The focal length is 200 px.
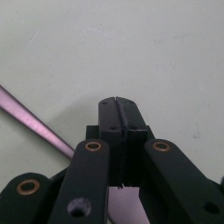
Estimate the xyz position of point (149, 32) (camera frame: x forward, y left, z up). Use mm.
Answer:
(152, -27, 59)

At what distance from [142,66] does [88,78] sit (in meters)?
0.040

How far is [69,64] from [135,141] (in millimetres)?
67

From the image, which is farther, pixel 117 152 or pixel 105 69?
pixel 105 69

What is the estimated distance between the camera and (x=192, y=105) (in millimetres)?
140

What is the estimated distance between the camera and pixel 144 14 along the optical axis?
15.7 centimetres

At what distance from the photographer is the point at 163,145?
0.251 feet

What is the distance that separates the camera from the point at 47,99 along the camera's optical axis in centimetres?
10.9

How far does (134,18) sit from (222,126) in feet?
0.322

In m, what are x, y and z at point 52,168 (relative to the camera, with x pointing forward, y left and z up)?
(0.098, 0.029, -0.028)

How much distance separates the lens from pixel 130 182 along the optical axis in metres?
0.084

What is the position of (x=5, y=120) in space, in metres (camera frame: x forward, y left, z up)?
(0.098, 0.054, -0.004)

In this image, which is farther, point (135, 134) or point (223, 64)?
point (223, 64)

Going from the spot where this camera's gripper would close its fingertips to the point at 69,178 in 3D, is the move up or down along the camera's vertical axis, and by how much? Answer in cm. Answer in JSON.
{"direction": "down", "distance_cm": 1.7}

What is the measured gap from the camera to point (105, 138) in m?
0.079

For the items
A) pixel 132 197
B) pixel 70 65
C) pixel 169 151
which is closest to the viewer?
pixel 169 151

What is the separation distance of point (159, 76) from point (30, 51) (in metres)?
0.084

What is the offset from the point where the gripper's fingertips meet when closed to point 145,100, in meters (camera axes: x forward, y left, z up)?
(0.018, -0.021, 0.009)

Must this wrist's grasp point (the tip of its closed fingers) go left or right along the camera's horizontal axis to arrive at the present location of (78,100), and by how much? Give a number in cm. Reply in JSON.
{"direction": "left", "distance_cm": 1.9}

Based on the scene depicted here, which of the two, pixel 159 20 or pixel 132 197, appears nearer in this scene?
pixel 132 197

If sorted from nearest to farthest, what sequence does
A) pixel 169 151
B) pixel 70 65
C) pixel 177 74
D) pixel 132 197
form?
pixel 169 151 < pixel 132 197 < pixel 70 65 < pixel 177 74

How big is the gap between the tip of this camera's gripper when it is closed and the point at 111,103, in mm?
14

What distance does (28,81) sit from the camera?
10.9 cm

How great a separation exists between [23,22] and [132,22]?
0.077 meters

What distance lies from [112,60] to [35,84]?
0.171 feet

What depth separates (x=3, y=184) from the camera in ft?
0.290

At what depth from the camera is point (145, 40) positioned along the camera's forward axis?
148mm
